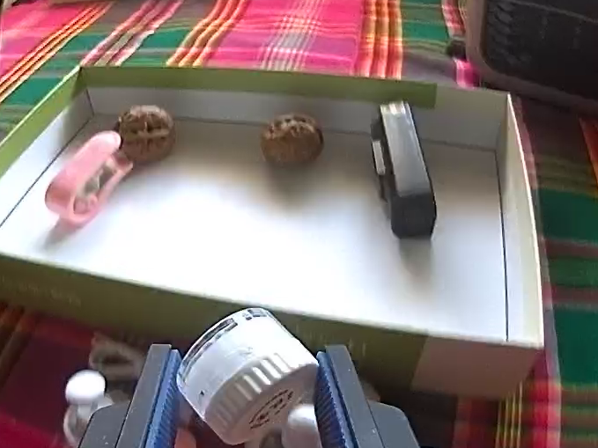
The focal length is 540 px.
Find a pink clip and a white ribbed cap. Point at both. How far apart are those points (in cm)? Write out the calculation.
Pink clip: pixel (92, 172), depth ≈ 24.3 cm
White ribbed cap: pixel (243, 375), depth ≈ 10.4 cm
Difference across the image ≈ 8.8 cm
Depth difference = 24.3 - 10.4 = 13.9 cm
Total distance = √(difference across the image² + depth difference²) = √(8.8² + 13.9²) = 16.5 cm
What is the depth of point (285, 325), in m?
0.165
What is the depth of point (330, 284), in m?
0.211
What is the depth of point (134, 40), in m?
0.404
